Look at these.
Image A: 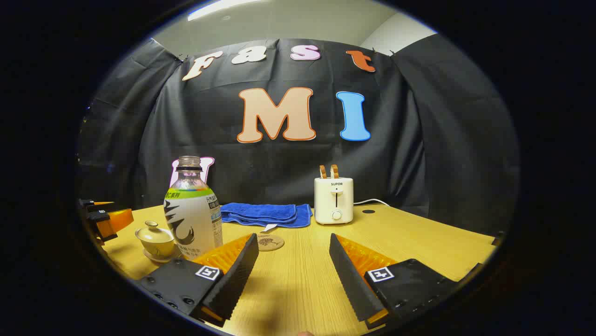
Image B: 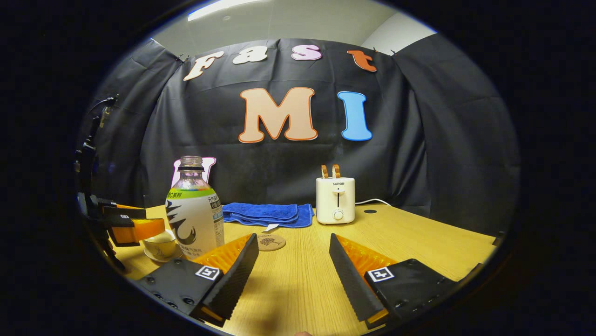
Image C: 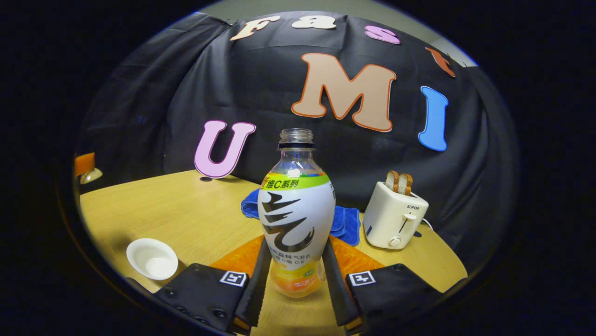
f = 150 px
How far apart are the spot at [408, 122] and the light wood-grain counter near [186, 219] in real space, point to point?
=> 0.787 m
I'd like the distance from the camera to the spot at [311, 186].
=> 0.097 m
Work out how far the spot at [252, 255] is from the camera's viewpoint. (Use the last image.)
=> 0.095 m
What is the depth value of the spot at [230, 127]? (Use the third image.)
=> 0.621 m
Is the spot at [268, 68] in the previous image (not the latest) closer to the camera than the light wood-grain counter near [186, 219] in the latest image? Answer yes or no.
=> no
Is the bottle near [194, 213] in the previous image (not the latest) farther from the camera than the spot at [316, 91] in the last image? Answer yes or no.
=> no
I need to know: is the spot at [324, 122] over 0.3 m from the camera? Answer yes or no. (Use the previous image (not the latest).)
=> yes
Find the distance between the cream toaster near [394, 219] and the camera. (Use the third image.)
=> 0.282 m
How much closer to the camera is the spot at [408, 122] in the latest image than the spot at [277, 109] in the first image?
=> 0.250 m
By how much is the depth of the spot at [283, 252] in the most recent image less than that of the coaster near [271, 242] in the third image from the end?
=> 0.246 m
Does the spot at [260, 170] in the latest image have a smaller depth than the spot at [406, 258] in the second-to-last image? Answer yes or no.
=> no
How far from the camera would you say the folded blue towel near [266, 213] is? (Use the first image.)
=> 0.529 m
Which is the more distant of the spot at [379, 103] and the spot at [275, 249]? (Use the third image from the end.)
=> the spot at [379, 103]
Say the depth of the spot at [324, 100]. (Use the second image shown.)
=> 0.674 m
